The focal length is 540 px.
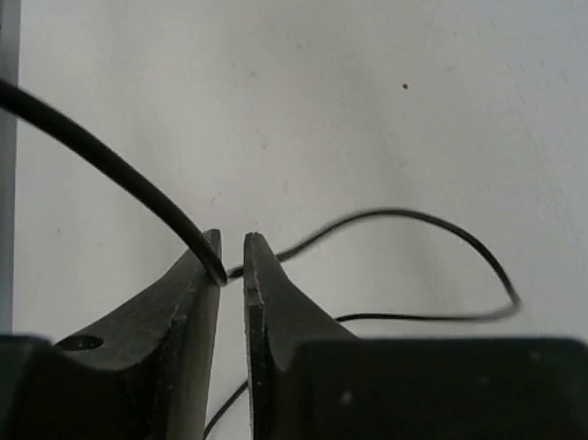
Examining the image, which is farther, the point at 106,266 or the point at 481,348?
the point at 106,266

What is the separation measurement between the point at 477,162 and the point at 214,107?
198 mm

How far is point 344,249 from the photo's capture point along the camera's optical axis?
1.203 feet

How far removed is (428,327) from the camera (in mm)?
345

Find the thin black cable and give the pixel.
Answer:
[404, 213]

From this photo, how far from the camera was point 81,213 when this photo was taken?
0.397 m

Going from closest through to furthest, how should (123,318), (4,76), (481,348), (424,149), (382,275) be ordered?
1. (481,348)
2. (123,318)
3. (382,275)
4. (424,149)
5. (4,76)

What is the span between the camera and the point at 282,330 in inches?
3.30

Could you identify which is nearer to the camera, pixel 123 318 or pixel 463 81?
pixel 123 318

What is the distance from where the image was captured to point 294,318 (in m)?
0.090

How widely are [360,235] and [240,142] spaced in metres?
0.115

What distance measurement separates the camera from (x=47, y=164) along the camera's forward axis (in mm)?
415

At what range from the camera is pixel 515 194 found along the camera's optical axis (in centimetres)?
36.8

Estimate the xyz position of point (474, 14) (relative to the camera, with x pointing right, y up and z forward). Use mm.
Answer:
(141, 161, 422)

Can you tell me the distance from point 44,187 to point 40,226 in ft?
0.105

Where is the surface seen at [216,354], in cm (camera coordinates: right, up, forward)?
(-5.0, -8.6, 35.1)

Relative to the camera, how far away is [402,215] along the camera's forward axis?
371mm
